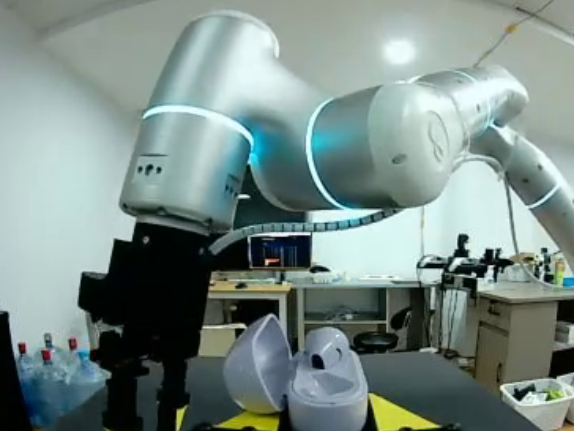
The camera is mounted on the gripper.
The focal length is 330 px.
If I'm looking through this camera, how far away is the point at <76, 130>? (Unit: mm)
2283 millimetres, roughly.
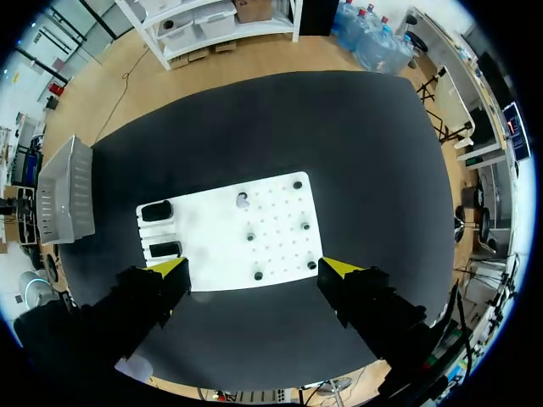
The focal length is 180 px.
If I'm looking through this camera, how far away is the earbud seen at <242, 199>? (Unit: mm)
232 millimetres, roughly.
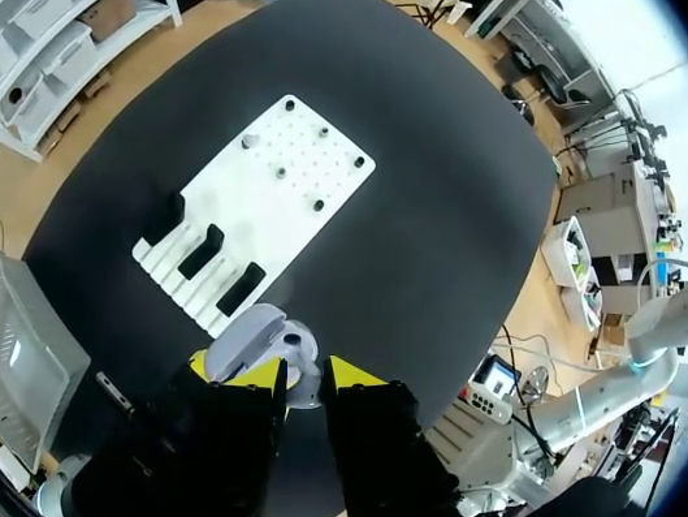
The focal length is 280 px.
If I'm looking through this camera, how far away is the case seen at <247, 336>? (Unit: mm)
112 millimetres, roughly.
